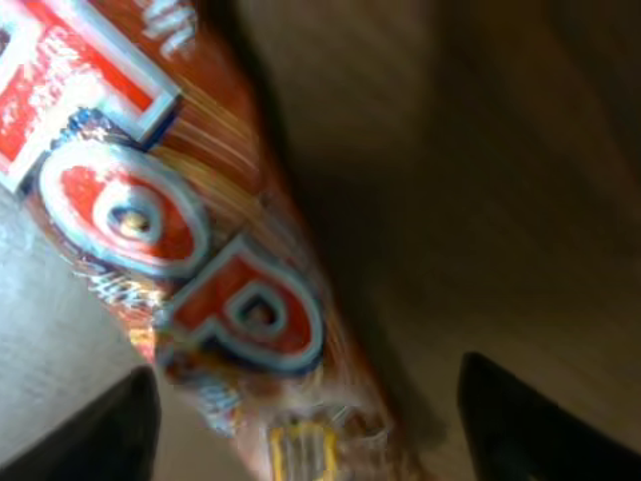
How far is the red snack wrapper at (92, 92) from where the fingertips are, in centimetres?
7 cm.
